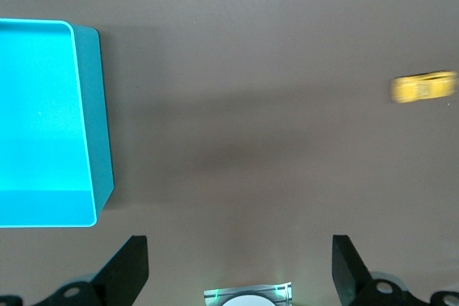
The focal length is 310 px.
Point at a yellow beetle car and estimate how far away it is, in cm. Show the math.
Pixel: (438, 84)
Opposite edges: (391, 91), (458, 81)
Span in the image = sqrt((458 - 391)^2 + (91 - 81)^2) = 68 px
Actual span: about 11.7 cm
Depth = focal length * actual span / span in the image = 310 * 11.7 / 68 = 53.3 cm
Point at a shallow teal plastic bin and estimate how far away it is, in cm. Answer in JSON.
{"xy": [56, 174], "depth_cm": 52.4}
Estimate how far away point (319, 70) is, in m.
0.499
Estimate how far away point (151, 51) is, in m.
0.470
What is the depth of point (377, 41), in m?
0.491
